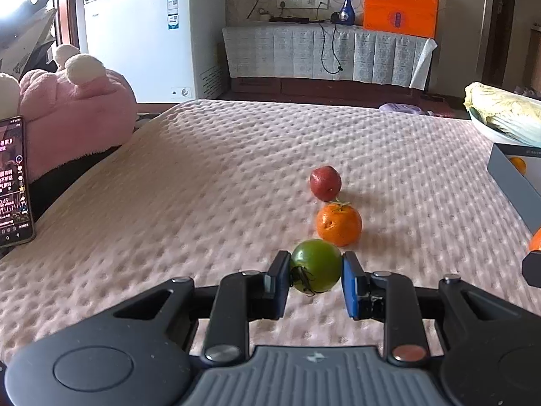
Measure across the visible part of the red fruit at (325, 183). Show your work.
Physical span ≈ 3.2 cm
Edge pixels: (310, 189), (340, 178)
Apparent span = √((340 − 310)² + (189 − 178)²) = 32 px
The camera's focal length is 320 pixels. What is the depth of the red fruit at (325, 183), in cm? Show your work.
Distance = focal length × physical span / apparent span = 320 × 3.2 / 32 = 32.0 cm
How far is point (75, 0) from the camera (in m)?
1.375
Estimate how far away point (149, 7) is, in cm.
139.4
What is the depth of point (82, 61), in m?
0.311
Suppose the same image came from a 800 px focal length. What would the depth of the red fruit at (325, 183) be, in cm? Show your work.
Distance = focal length × physical span / apparent span = 800 × 3.2 / 32 = 80.0 cm
